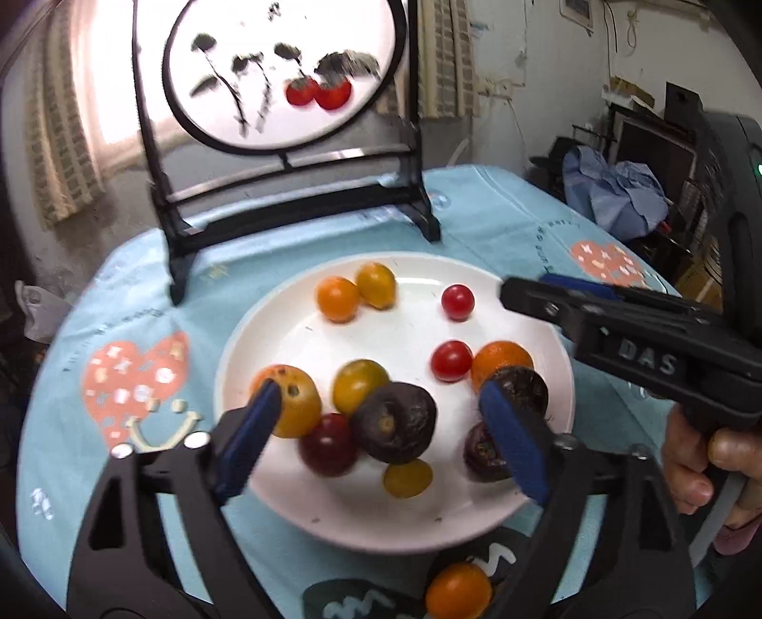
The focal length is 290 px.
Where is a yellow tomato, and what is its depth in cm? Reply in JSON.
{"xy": [356, 386], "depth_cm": 16.7}
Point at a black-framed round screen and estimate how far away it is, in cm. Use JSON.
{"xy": [285, 71], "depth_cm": 24.1}
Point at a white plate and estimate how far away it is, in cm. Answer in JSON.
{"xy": [334, 514], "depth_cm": 12.7}
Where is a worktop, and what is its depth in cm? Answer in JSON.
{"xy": [499, 223], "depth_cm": 38.4}
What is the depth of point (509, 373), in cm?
14.3
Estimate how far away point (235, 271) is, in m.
0.326
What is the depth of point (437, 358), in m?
0.196
